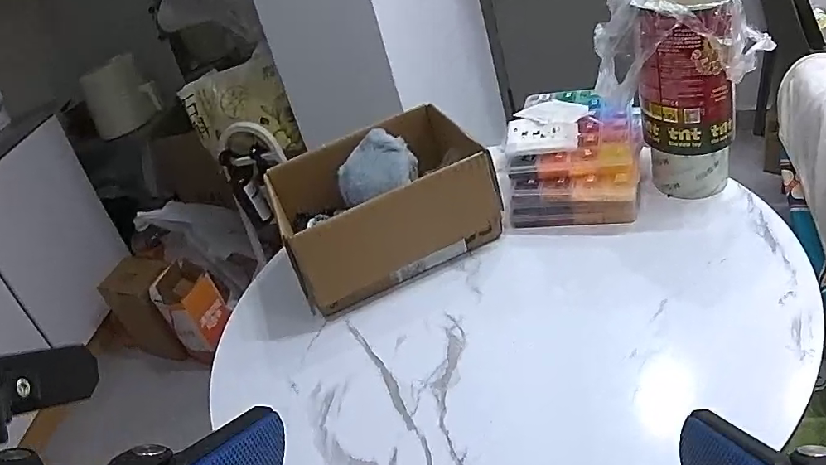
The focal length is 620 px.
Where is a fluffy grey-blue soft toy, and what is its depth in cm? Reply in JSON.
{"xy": [378, 167], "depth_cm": 62.1}
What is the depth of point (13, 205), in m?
1.429
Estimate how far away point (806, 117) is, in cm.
128.9
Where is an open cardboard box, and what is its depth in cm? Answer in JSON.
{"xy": [397, 248], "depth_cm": 56.9}
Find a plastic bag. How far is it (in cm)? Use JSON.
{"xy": [620, 40], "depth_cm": 55.1}
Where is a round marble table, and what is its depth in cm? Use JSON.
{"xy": [546, 364], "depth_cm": 48.4}
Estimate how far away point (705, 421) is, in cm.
11.9
